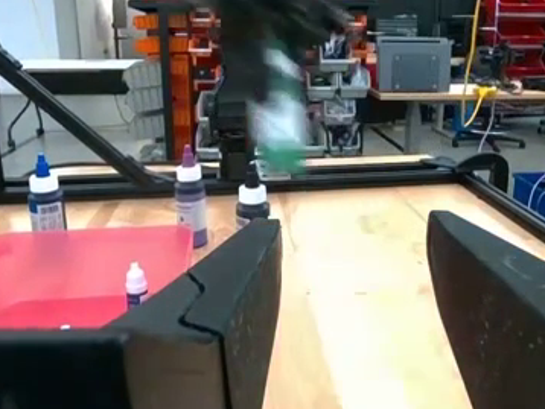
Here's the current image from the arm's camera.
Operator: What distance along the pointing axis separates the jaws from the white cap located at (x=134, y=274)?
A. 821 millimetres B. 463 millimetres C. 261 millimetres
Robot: C
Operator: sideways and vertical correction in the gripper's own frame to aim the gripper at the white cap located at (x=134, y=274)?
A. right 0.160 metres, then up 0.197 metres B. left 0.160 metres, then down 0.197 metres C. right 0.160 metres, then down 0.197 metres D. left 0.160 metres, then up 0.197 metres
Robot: B
